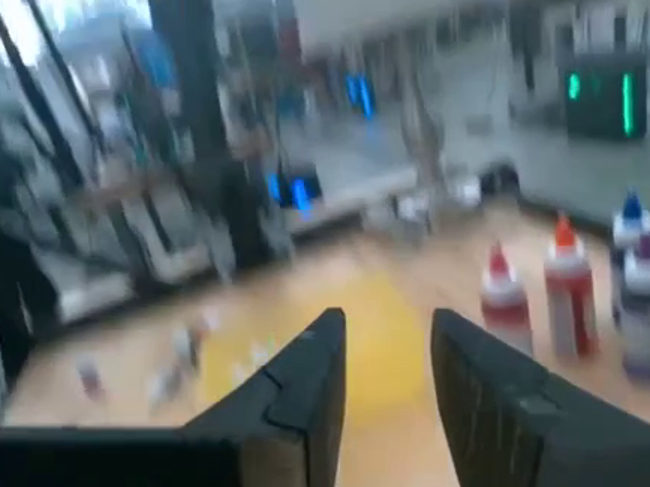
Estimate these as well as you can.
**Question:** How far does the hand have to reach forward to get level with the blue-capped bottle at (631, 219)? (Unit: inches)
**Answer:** 10.7 in

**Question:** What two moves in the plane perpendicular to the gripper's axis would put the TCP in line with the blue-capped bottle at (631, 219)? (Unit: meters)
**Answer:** right by 0.221 m and down by 0.045 m

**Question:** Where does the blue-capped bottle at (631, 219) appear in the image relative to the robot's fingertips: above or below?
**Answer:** above

